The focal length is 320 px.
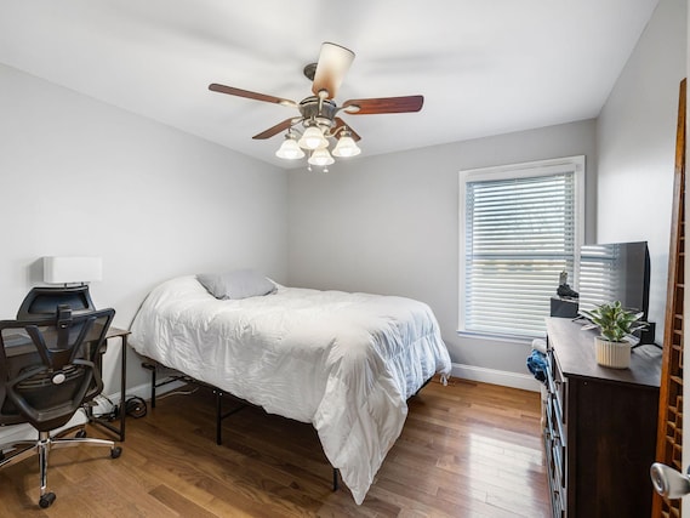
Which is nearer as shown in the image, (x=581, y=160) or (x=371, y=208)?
(x=581, y=160)

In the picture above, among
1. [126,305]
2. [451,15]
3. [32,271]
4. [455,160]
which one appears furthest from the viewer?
[455,160]

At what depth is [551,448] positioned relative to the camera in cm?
176

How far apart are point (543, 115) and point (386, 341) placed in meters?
2.52

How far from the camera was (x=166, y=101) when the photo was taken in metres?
2.59

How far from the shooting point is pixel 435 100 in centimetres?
263

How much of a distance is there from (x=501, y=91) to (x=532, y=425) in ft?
8.53

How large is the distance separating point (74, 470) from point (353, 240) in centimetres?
322

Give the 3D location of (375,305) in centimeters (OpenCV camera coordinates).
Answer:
(25, 39, 276)

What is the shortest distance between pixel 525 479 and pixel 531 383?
1.46 meters

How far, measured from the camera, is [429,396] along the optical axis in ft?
10.2

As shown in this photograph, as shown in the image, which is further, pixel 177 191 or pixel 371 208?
pixel 371 208

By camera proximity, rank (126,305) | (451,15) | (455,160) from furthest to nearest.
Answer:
(455,160) → (126,305) → (451,15)

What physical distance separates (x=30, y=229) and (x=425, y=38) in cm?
291

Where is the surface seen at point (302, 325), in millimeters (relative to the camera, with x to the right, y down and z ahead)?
(-283, 433, 2068)

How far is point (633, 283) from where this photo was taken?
1638 mm

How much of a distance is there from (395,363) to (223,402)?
1.78 metres

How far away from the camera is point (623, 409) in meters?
1.14

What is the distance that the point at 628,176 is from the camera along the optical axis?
2.06 metres

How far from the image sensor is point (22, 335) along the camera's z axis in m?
1.56

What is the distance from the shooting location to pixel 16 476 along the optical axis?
1.84 meters

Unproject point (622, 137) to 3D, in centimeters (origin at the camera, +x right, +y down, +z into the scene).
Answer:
(180, -79, 219)

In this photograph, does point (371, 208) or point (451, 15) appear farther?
point (371, 208)
